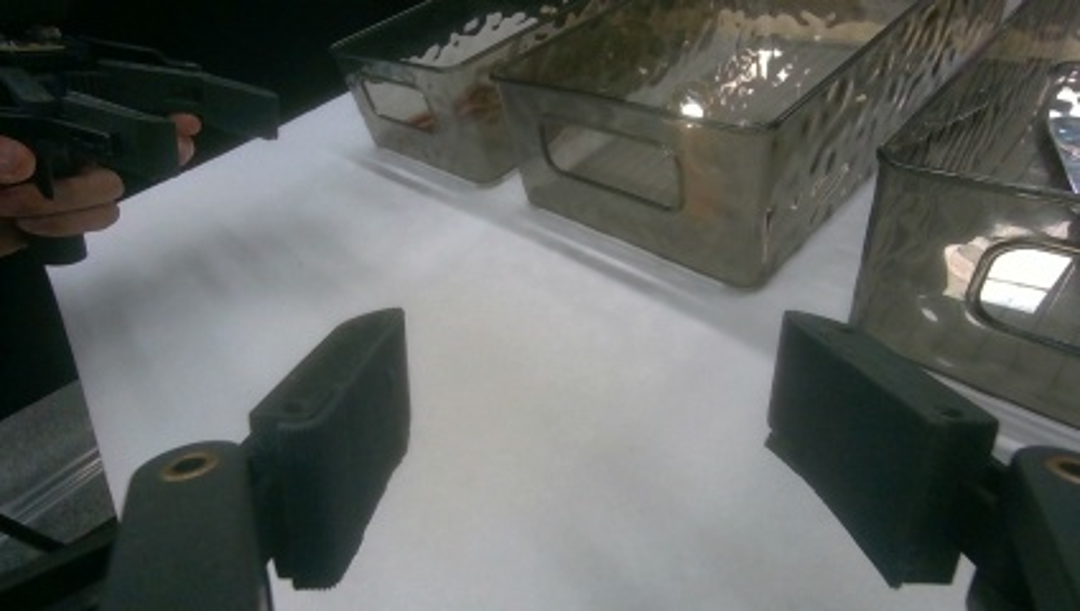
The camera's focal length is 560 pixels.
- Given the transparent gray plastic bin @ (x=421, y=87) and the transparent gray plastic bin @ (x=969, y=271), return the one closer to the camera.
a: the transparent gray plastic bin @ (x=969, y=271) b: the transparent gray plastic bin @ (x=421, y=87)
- a: the transparent gray plastic bin @ (x=969, y=271)
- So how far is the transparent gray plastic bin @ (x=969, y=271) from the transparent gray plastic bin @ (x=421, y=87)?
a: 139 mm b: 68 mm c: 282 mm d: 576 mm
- c: 282 mm
